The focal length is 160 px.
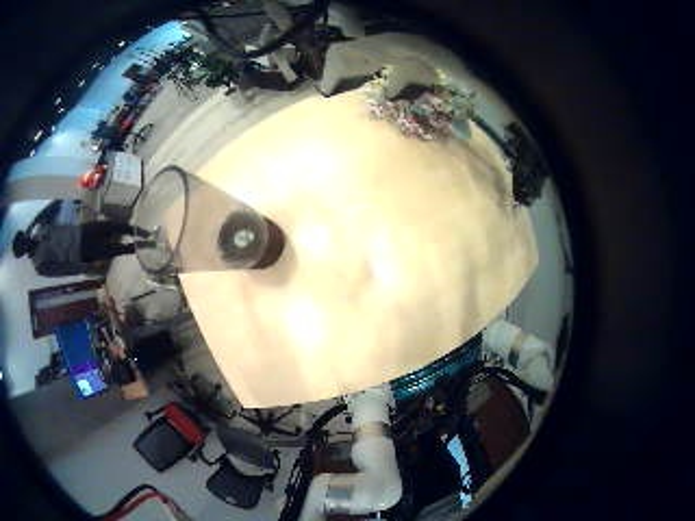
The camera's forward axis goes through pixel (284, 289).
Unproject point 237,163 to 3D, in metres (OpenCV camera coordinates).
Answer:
(-0.122, -0.339, 0.363)

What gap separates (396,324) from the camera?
0.985ft

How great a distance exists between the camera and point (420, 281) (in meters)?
0.273

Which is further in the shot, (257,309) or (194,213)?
(257,309)

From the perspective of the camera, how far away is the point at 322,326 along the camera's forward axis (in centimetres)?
35.3

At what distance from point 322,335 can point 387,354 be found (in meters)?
0.159

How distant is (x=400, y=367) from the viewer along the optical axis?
0.304 metres

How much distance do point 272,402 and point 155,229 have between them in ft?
1.690

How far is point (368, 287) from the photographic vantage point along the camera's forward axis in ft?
1.022

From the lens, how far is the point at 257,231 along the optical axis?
9.32 inches

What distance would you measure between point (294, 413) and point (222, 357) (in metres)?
1.281

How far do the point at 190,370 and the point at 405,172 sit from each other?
7.470ft

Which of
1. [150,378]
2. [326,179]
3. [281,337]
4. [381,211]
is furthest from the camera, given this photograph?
[150,378]

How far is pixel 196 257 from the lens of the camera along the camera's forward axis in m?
0.156

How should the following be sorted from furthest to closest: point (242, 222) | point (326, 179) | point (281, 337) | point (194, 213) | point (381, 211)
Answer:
point (281, 337) → point (326, 179) → point (381, 211) → point (242, 222) → point (194, 213)

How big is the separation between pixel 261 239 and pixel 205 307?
1.019ft

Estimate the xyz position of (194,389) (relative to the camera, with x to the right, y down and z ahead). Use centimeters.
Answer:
(-105.4, 120.5, 158.9)

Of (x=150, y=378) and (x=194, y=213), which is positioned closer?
(x=194, y=213)

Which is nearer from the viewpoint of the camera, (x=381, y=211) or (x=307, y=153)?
(x=381, y=211)

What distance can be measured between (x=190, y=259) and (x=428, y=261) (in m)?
0.412

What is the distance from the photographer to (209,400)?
153.2cm

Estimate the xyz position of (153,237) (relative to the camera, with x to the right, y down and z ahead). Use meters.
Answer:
(-0.179, -0.071, 0.181)

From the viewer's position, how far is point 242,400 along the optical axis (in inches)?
18.35
